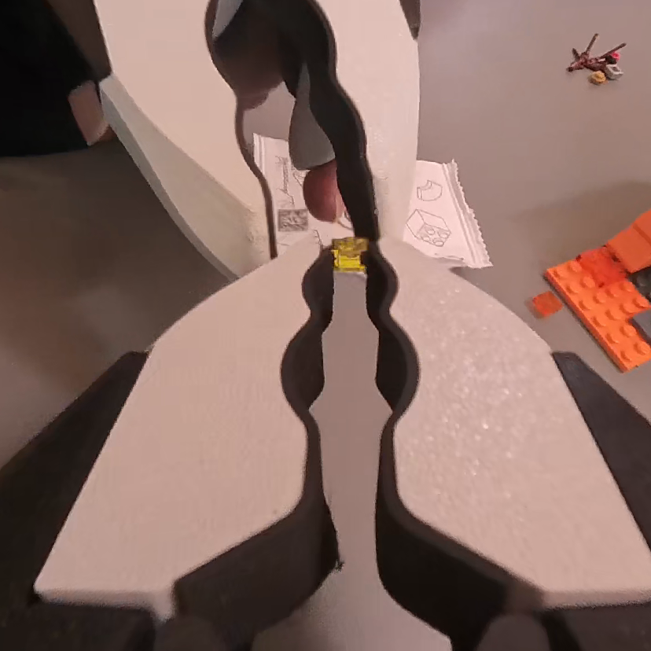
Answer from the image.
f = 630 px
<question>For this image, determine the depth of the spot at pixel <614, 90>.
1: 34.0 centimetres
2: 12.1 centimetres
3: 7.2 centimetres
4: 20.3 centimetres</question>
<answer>1</answer>
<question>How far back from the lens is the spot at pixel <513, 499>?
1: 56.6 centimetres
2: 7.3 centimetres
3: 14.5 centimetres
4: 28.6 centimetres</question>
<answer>2</answer>
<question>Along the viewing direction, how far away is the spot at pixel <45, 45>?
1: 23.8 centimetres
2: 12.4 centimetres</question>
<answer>1</answer>
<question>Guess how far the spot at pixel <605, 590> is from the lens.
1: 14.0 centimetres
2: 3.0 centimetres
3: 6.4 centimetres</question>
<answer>3</answer>
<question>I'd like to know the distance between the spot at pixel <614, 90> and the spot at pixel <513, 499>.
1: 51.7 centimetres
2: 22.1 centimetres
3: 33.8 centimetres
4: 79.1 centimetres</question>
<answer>3</answer>
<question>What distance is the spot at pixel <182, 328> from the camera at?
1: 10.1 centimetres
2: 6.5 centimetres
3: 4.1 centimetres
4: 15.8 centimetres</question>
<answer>1</answer>
